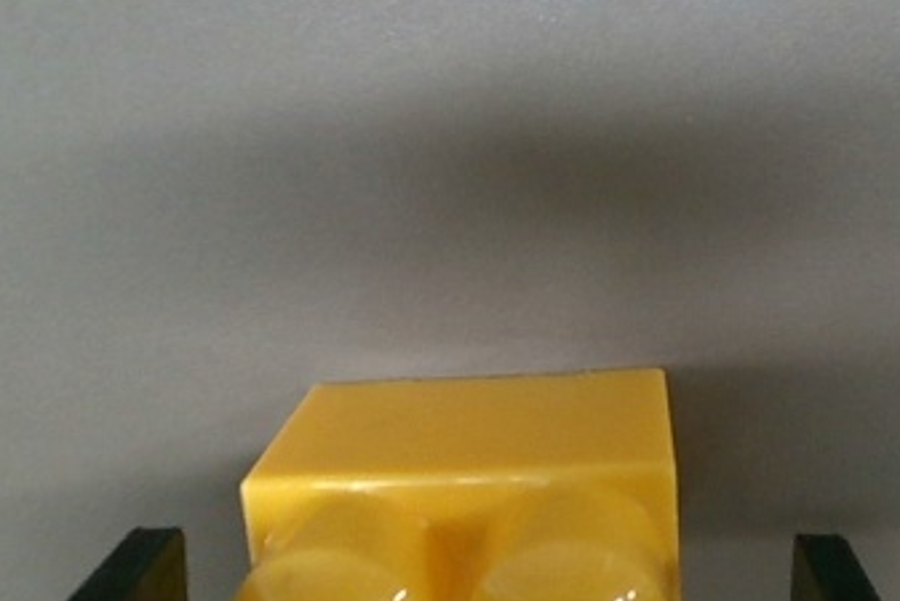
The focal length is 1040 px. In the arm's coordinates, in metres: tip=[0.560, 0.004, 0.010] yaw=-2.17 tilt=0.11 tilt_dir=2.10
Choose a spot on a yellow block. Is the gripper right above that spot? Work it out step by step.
Yellow block: pixel (468, 556)
Going straight down, the gripper lands at: (493, 557)
Error right in the picture ≈ -0.001 m
Error up in the picture ≈ 0.010 m
Picture right, in the arm's axes = (cos(yaw), sin(yaw)) = (cos(-2.17), sin(-2.17)) = (-0.564, -0.826)
Picture up, in the arm's axes = (-sin(yaw), cos(yaw)) = (0.826, -0.564)
Move = error right × picture right + error up × picture up = -0.001 × (-0.564, -0.826) + 0.010 × (0.826, -0.564) = (0.009, -0.005) m
Goal = tip + move = (0.560, 0.004) + (0.009, -0.005) = (0.569, -0.001) m
Length of the move = √(0.009² + (-0.005)²) = 0.010 m
Lined up (within 0.02 m)? 0.010 < 0.02, so yes
